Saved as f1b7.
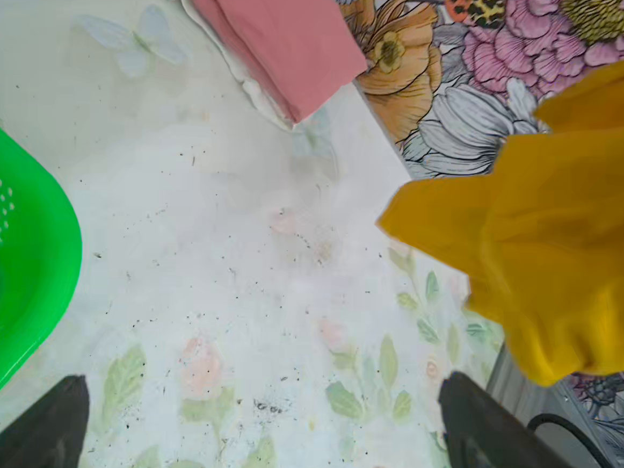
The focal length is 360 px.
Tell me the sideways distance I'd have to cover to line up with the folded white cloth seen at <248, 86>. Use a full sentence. Seen from the wrist camera, the folded white cloth seen at <248, 86> is offset from the fingertips by 1.6 cm left.
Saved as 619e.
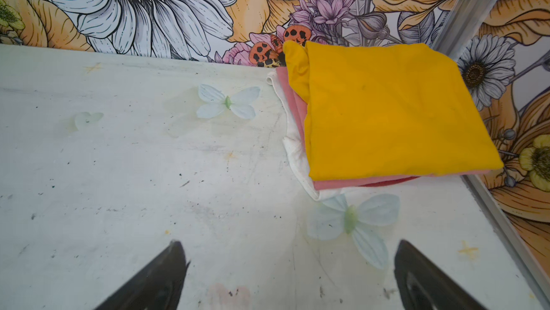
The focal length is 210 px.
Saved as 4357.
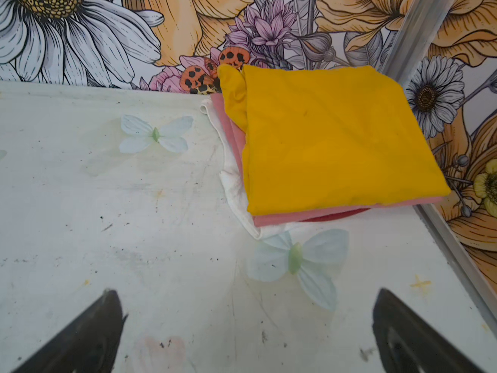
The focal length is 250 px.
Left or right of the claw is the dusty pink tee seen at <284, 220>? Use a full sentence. In this image, the dusty pink tee seen at <284, 220> sits on the gripper's right.
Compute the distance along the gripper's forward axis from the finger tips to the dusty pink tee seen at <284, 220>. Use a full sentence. The gripper's remaining advance to be level with the dusty pink tee seen at <284, 220> is 13.5 cm.
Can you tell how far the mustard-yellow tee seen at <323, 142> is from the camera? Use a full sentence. The range from the camera to the mustard-yellow tee seen at <323, 142> is 25.9 cm.
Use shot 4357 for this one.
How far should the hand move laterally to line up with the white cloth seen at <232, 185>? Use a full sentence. The TCP must translate sideways to align with the white cloth seen at <232, 185>, by 1.3 cm left.
